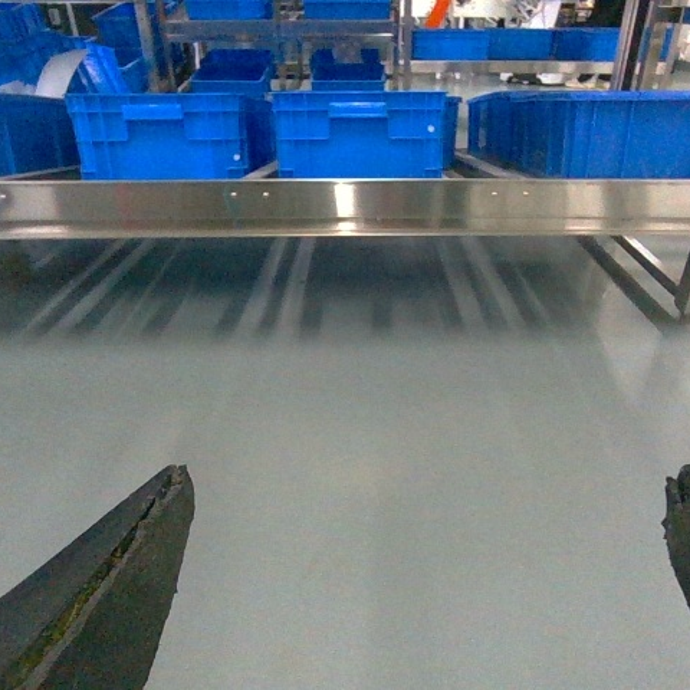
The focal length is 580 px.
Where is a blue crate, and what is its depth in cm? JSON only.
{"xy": [331, 132], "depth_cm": 104.1}
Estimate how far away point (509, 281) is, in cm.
155.0
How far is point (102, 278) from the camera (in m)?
1.610
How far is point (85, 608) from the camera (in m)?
0.070
